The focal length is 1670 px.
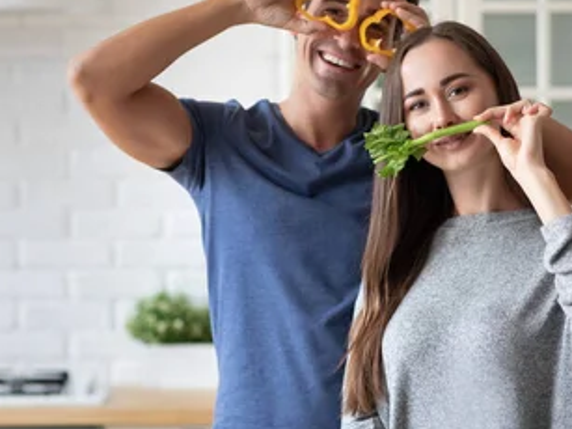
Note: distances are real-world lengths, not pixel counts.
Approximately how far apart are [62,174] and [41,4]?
2.06 feet

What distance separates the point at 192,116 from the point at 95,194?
6.47 feet

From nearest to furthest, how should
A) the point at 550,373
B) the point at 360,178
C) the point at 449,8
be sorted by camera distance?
the point at 550,373, the point at 360,178, the point at 449,8

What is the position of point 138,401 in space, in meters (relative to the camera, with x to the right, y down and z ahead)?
(-0.40, 0.50, 4.50)

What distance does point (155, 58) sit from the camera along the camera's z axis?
297cm

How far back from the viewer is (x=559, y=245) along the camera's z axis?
2.42 metres

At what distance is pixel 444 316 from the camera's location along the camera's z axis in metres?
2.62

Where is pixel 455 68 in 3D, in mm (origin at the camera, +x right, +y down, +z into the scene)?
(276, -238, 2720)

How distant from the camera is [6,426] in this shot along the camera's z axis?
434 cm

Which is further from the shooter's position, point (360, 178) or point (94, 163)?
point (94, 163)

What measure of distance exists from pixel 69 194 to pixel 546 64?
146 centimetres

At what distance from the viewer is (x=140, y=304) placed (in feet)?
16.0

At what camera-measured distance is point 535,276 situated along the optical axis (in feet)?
8.54

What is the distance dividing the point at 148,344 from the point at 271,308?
192 centimetres

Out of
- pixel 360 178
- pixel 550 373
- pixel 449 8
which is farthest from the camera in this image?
pixel 449 8

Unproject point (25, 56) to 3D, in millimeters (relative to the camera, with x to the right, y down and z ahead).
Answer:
(-772, -466, 4968)

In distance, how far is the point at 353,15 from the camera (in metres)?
2.94

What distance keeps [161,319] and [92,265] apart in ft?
0.97

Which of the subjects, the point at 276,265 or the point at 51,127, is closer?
the point at 276,265

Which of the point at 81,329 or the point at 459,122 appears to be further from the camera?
the point at 81,329

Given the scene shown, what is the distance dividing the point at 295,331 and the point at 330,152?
340 millimetres

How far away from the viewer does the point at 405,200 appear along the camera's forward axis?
277 centimetres

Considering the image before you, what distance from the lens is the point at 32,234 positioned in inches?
196
